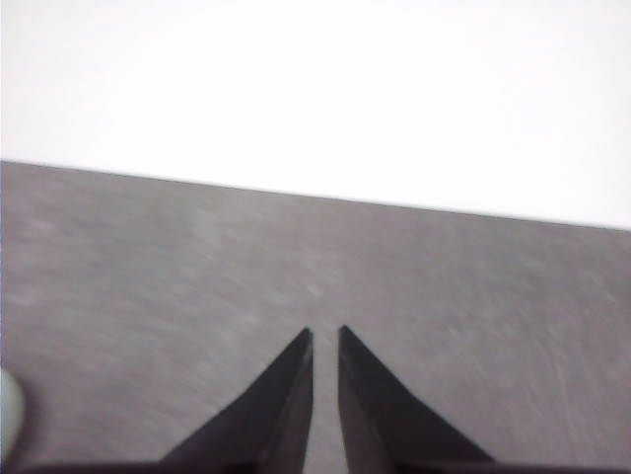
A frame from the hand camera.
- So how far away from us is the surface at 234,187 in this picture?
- That's 30.8in.
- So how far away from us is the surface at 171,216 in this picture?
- That's 26.6in.
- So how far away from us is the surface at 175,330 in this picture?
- That's 18.4in.
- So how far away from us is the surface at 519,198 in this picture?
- That's 29.0in.
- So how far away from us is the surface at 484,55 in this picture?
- That's 24.8in.
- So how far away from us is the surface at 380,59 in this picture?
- That's 25.4in.
